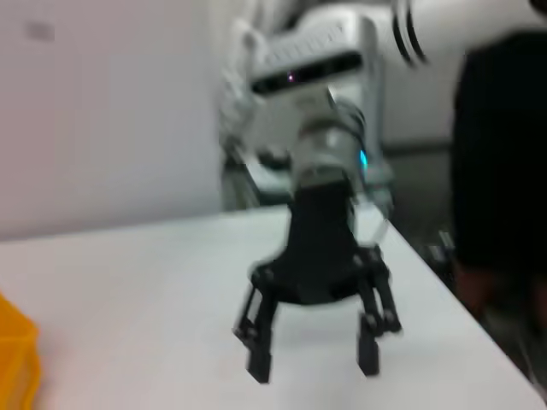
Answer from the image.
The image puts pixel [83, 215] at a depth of 72 centimetres.
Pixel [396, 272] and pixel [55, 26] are 50 centimetres apart.
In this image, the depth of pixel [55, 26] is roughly 63 centimetres.
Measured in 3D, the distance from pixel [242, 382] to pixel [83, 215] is 39 centimetres.
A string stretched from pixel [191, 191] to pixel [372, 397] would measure 40 centimetres.
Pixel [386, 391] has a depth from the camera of 44 centimetres.
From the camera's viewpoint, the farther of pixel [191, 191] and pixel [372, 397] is pixel [191, 191].
